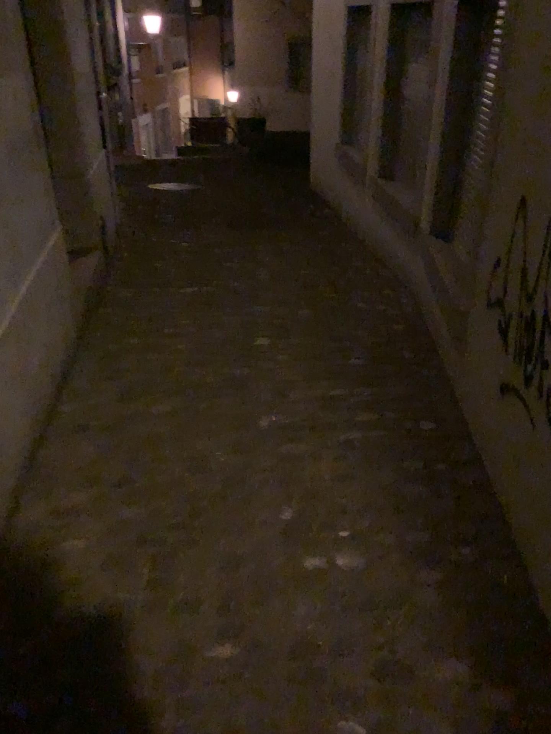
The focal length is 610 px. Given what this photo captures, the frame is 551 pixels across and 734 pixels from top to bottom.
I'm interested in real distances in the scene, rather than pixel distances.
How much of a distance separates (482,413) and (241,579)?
101cm

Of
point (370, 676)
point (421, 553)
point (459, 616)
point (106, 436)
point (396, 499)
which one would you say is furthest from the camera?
point (106, 436)

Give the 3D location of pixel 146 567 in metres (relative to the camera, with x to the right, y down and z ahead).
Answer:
(-0.38, 0.61, 1.79)

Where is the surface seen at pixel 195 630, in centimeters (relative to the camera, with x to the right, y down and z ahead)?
(-21, 71, 159)

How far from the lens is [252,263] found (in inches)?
186

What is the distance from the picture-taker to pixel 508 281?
2119 millimetres

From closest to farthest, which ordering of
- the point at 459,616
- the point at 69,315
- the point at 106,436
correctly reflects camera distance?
1. the point at 459,616
2. the point at 106,436
3. the point at 69,315

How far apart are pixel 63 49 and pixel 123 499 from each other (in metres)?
3.01

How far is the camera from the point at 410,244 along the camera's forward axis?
3977 mm

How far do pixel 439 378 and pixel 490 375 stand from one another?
27.7 inches

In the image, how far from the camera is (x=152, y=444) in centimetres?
239

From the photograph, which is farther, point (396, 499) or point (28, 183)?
point (28, 183)

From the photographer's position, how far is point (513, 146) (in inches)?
79.9

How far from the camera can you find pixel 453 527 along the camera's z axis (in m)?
1.91

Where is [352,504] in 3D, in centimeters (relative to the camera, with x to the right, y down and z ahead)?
(26, 49, 204)

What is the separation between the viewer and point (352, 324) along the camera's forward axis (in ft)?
11.6

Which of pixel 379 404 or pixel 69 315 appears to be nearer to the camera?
pixel 379 404

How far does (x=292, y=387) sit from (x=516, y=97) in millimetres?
1476

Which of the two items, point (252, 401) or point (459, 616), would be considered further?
point (252, 401)

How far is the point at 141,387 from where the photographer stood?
2.84m

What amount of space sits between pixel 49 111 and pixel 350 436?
2697 millimetres

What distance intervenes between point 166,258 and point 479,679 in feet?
13.1

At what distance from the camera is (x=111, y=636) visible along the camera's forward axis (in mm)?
1563
